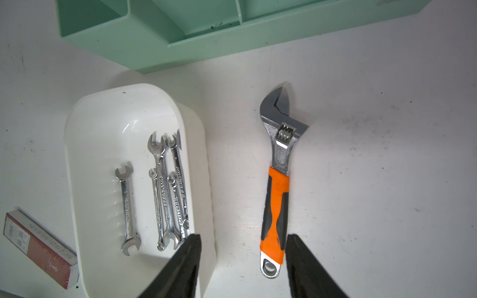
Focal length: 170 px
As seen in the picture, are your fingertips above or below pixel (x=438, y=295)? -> Above
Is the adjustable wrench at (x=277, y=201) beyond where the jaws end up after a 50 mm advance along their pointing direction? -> Yep
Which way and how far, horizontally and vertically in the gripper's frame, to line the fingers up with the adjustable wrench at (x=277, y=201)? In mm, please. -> Right by 41 mm / down by 42 mm
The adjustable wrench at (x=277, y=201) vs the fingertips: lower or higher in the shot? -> Higher
